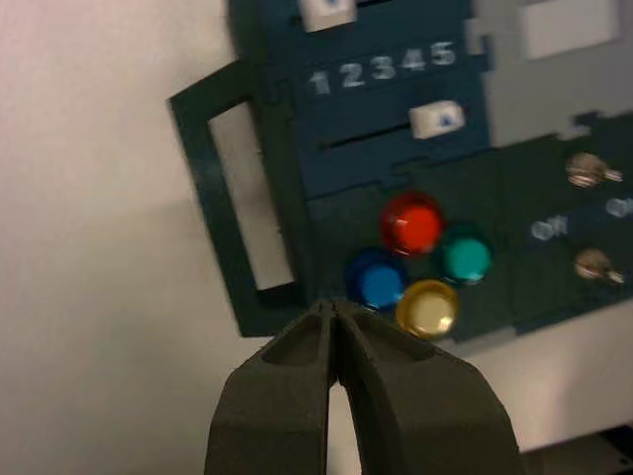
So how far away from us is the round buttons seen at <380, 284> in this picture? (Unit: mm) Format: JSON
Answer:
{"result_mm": 213}
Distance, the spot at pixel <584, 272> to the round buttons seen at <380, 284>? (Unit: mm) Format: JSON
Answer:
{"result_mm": 124}
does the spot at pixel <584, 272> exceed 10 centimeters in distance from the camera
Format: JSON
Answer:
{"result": true}
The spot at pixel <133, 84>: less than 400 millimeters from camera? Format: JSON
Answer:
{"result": true}
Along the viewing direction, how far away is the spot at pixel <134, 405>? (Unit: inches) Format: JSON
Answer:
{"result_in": 11.9}
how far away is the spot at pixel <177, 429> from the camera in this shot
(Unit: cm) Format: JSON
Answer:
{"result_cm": 31.3}
